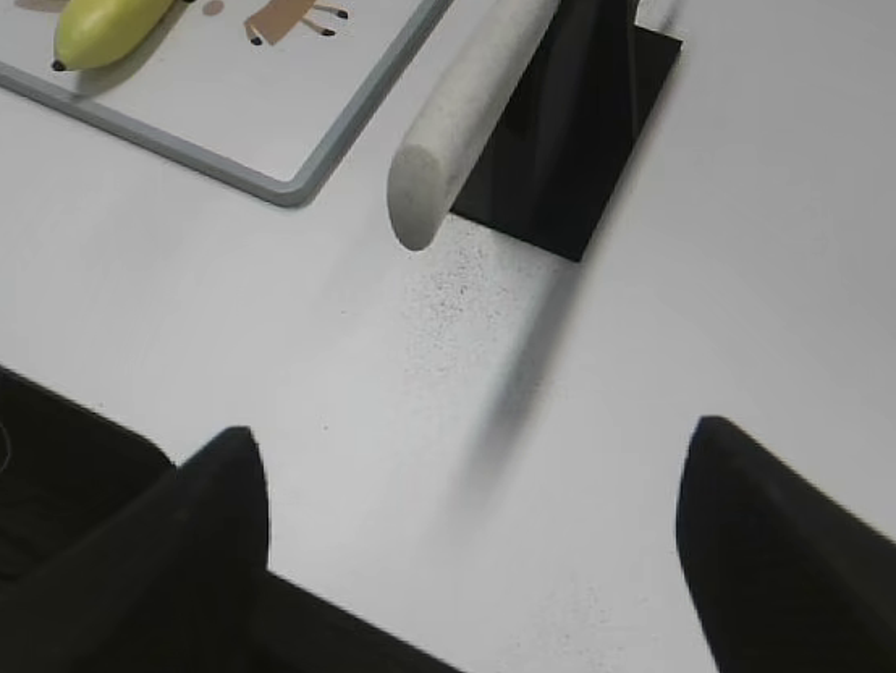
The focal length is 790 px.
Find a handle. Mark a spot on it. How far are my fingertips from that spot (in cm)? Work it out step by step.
Where the fingertips would meet: pixel (479, 486), depth ≈ 12.1 cm
Handle: pixel (445, 139), depth ≈ 22.6 cm
Ahead = object depth - fingertip depth = 22.6 - 12.1 = 10.5 cm
Right of the fingertips ≈ -1.1 cm
Down from the fingertips ≈ -7.7 cm
Straight-line distance = √(ahead² + right² + down²) = √(10.5² + (-1.1)² + (-7.7)²) = 13.1 cm
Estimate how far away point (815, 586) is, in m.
0.08
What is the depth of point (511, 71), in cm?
25.0
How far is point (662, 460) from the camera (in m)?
0.34
